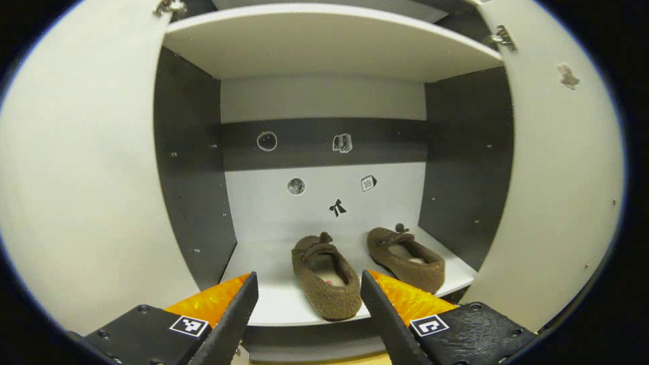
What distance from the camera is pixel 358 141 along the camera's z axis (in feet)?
1.518

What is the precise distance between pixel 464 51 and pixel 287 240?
56.8 cm

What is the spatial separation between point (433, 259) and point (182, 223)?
0.360 meters

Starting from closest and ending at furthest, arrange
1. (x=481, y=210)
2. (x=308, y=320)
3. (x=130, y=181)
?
(x=130, y=181) → (x=308, y=320) → (x=481, y=210)

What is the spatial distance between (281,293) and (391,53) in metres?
0.498

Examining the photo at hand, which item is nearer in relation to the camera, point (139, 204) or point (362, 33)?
point (139, 204)

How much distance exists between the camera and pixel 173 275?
16.4cm

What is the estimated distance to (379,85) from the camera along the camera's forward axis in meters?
0.439

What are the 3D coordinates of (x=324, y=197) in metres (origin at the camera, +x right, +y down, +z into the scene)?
(0.001, 0.040, 0.481)

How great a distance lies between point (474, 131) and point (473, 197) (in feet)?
0.465

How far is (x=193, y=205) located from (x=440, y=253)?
0.492m

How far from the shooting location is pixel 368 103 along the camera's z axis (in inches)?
17.55

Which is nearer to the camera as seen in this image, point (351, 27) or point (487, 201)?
point (351, 27)

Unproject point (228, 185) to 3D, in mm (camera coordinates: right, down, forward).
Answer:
(-211, 8, 434)

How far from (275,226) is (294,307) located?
9.20 inches

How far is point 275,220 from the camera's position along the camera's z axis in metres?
0.474

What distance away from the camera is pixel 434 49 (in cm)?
24.1

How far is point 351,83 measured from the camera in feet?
1.404

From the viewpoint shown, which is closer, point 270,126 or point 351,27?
point 351,27

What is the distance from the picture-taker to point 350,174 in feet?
1.571

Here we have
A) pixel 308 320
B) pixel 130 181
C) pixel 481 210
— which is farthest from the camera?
pixel 481 210

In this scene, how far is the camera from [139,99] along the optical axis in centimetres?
12.1

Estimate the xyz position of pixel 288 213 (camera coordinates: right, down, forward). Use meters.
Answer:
(-0.082, 0.080, 0.475)
